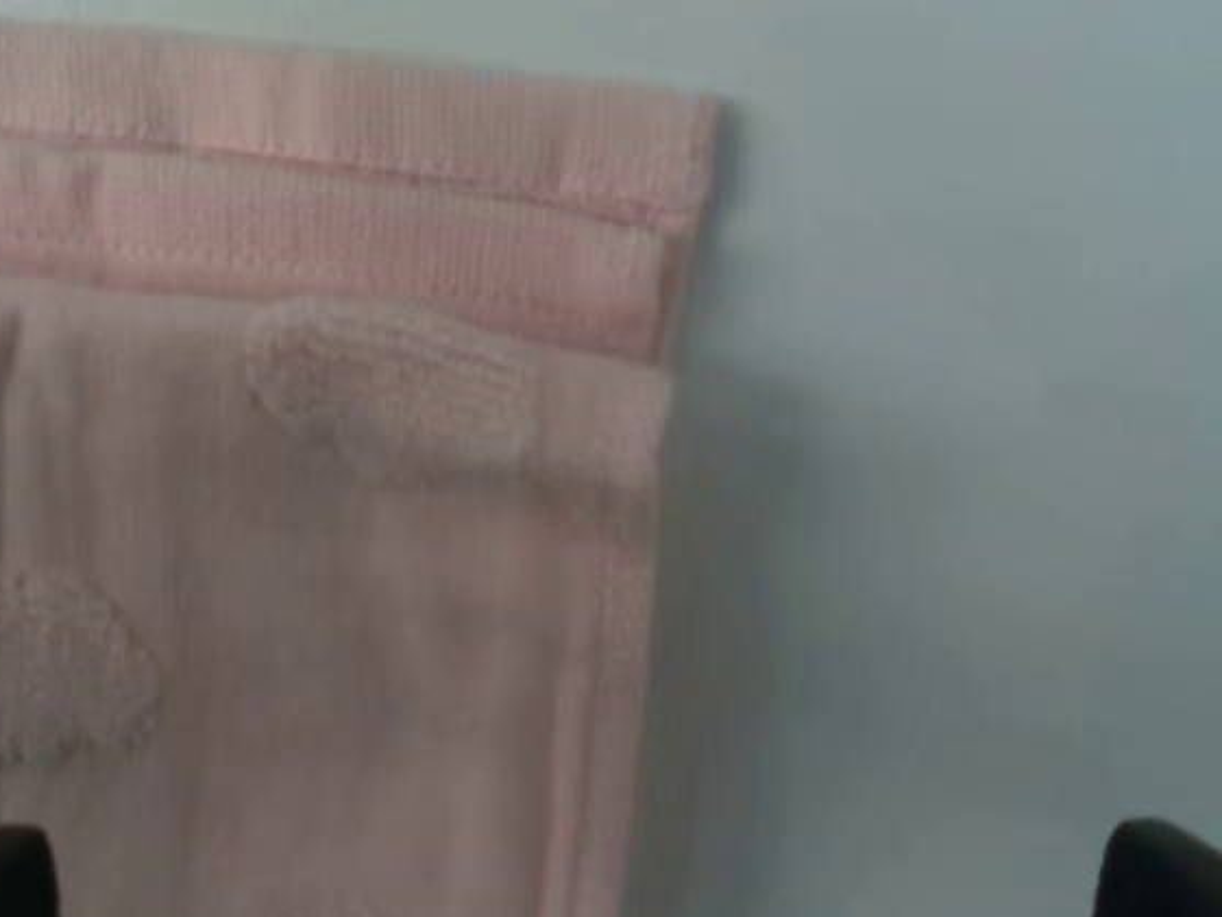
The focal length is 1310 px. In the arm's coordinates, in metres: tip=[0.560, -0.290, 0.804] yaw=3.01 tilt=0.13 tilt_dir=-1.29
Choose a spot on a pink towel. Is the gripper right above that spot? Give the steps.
Pink towel: at (251, 386)
Going straight down, the gripper lands at: (580, 648)
Offset right in the picture: about -0.042 m
Offset up in the picture: about 0.035 m
Picture right, in the arm's axes = (cos(yaw), sin(yaw)) = (cos(3.01), sin(3.01)) = (-0.991, 0.131)
Picture up, in the arm's axes = (-sin(yaw), cos(yaw)) = (-0.131, -0.991)
Move = offset right * picture right + offset up * picture up = -0.042 * (-0.991, 0.131) + 0.035 * (-0.131, -0.991) = (0.037, -0.040) m
New position = tip + move = (0.560, -0.290) + (0.037, -0.040) = (0.597, -0.330) m
Distance to move = sqrt(0.037^2 + (-0.040)^2) = 0.054 m
Lined up (within 0.02 m)? 0.054 >= 0.02, so no
